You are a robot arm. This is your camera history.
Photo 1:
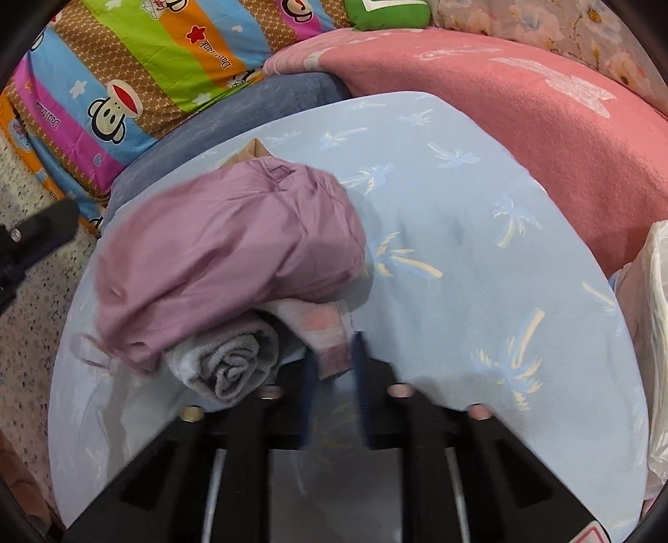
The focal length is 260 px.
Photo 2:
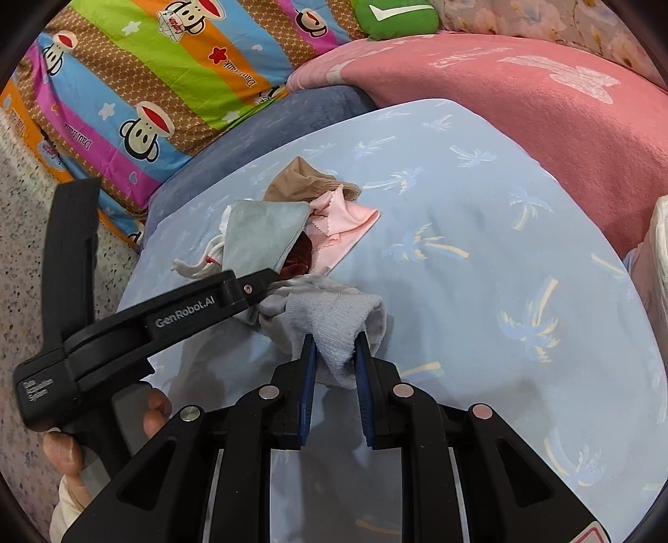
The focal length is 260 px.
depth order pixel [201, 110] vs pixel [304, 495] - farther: pixel [201, 110]
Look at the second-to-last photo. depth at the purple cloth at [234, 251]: 9.4 cm
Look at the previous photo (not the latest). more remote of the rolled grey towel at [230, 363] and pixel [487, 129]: pixel [487, 129]
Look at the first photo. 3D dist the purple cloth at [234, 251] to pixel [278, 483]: 11.1 cm
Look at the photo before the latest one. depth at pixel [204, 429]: 6.2 cm
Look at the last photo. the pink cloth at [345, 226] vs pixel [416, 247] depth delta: 2.6 cm
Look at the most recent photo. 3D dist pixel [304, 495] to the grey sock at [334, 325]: 10.2 cm
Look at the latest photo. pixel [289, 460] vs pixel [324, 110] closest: pixel [289, 460]
